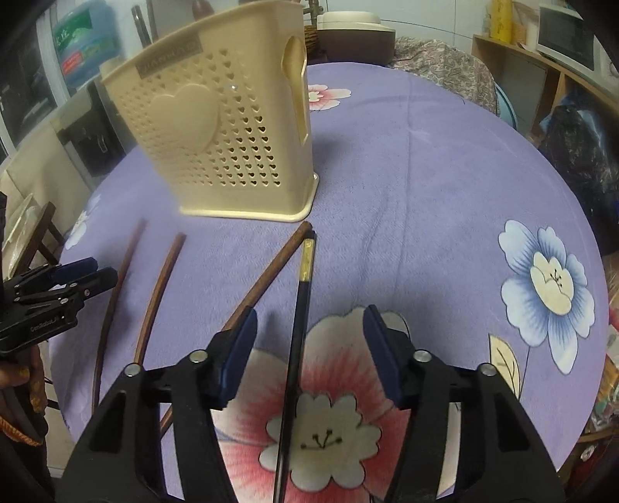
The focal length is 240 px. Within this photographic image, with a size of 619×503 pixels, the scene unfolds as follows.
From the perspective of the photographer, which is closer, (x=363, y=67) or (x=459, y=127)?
(x=459, y=127)

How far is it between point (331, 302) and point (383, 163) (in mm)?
149

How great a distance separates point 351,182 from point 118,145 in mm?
958

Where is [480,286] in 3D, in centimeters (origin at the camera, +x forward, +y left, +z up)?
(13.4, -11.9, -2.5)

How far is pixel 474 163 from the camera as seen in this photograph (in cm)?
20.9

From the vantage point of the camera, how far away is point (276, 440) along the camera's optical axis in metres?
0.10

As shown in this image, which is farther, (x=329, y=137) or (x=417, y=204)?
(x=329, y=137)

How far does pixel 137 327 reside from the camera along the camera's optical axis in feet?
0.47

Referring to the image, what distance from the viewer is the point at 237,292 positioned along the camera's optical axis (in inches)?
6.10

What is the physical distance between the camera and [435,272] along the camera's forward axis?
0.479ft

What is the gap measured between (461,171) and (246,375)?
0.858 ft

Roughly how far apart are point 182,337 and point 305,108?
179 mm

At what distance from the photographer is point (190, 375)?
6.4 centimetres

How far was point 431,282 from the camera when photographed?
14.2 centimetres

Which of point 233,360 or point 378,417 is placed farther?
point 378,417

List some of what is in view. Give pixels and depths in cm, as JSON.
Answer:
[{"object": "black chopstick", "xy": [296, 348], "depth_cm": 12.9}]

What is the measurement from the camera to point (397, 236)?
166mm

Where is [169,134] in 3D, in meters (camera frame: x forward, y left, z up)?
(0.129, 0.097, 0.079)
